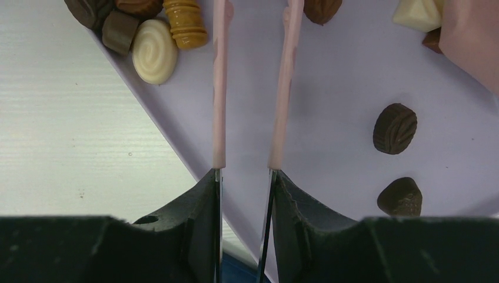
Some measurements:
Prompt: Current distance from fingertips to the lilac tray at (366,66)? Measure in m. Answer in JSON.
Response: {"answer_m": 0.11}

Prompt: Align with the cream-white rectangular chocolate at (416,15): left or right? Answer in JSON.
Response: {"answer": "right"}

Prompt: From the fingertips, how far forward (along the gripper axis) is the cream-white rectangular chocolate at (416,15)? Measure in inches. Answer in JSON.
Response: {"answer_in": 3}

